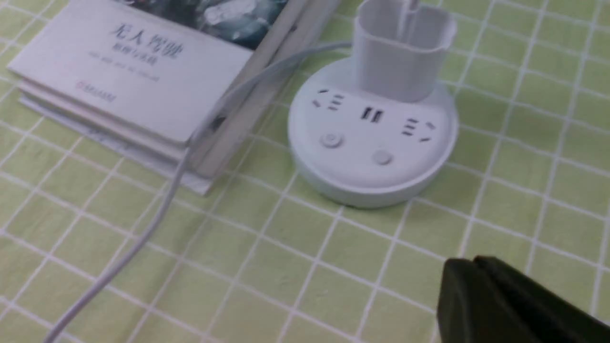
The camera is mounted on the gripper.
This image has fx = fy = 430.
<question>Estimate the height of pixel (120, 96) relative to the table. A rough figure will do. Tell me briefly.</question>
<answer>Its height is 36 millimeters.</answer>
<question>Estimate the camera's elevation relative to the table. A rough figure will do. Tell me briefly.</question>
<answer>It's 314 millimeters up.</answer>
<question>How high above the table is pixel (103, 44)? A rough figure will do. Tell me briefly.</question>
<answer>Its height is 34 millimeters.</answer>
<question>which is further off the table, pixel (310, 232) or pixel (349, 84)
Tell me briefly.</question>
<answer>It's pixel (349, 84).</answer>
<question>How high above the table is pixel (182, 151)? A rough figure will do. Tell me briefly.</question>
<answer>It's 28 millimeters up.</answer>
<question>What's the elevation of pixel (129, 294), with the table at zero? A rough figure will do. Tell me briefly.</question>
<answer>Its height is 0 millimeters.</answer>
